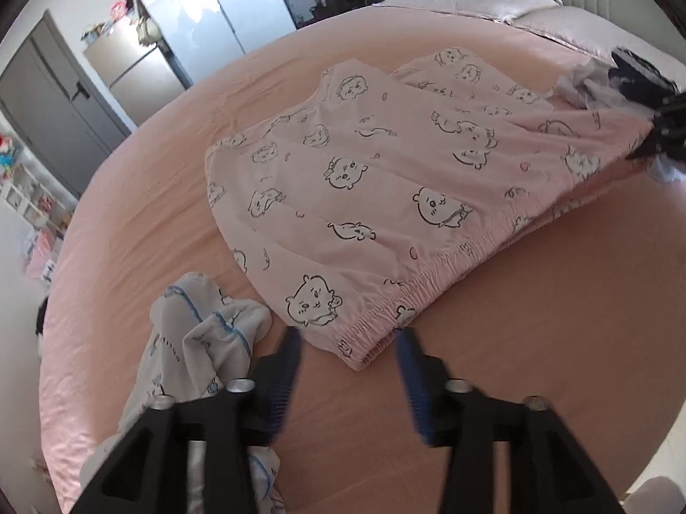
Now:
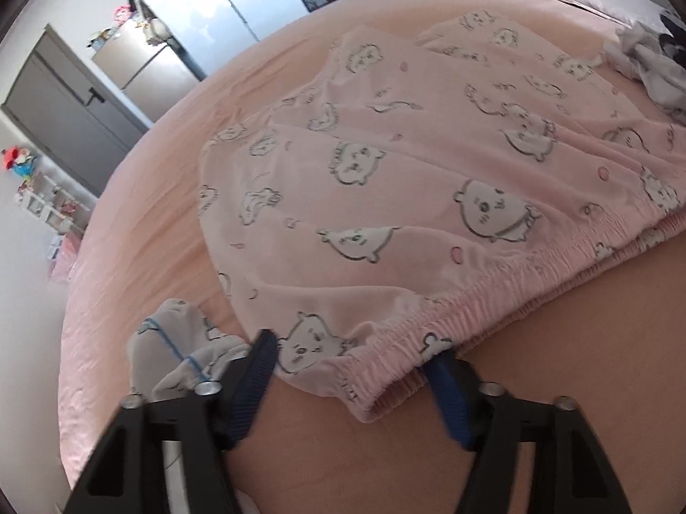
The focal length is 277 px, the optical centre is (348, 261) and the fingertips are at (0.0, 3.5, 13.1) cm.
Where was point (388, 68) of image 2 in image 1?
[372, 98]
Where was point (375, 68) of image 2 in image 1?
[361, 97]
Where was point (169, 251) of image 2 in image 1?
[174, 239]
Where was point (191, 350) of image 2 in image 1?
[211, 311]
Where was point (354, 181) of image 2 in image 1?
[344, 186]
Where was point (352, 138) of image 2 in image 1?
[342, 154]
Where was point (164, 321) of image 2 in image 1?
[187, 287]
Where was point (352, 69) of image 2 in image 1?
[342, 96]
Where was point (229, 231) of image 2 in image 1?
[243, 218]
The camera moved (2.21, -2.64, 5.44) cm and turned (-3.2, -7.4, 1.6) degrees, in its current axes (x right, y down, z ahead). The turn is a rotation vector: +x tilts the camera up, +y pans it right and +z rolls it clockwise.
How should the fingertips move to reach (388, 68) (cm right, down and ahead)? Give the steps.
Same point in image 1: (372, 98)
Lens distortion: too large to triangulate
Depth ≈ 21.1 cm
Right of the camera ≈ 3.8 cm
Down from the camera ≈ -18.0 cm
Offset = (right, down, depth) - fingertips = (3.8, -18.0, 21.1) - (0.0, 3.5, 13.1) = (3.8, -21.5, 8.0) cm
Between the fingers? no
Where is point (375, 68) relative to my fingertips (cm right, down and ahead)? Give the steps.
Same point in image 1: (361, 97)
Lens distortion: too large to triangulate
Depth ≈ 21.9 cm
Right of the camera ≈ 2.7 cm
Down from the camera ≈ -18.7 cm
Offset = (right, down, depth) - fingertips = (2.7, -18.7, 21.9) - (0.0, 3.5, 13.1) = (2.7, -22.2, 8.8) cm
Between the fingers? no
